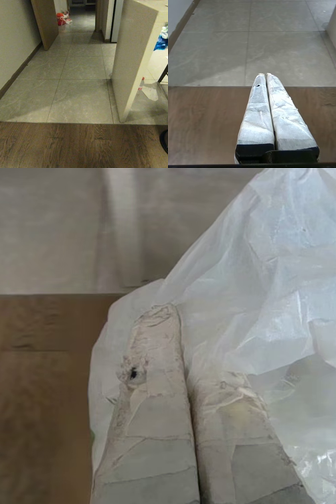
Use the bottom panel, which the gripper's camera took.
Point <144, 233> or point <63, 404>: which one is farther away from the camera? Reply in plain English.
Point <144, 233> is deeper.

depth check: point <5, 235> vs point <22, 415>, which is farther
Reply in plain English.
Point <5, 235> is more distant.

how far away is point <2, 449> from point <144, 233>
Reply in plain English.
I get 55.1 centimetres.

Compare point <18, 259> with point <41, 444>: which one is closer to the camera? Reply in plain English.
The closer one is point <41, 444>.

What distance separates point <18, 259> from point <22, 415>? Reply in plain English.
~37.5 centimetres

Find the depth of point <2, 449>. Reply in plain English.
I'd say 72.6 centimetres.

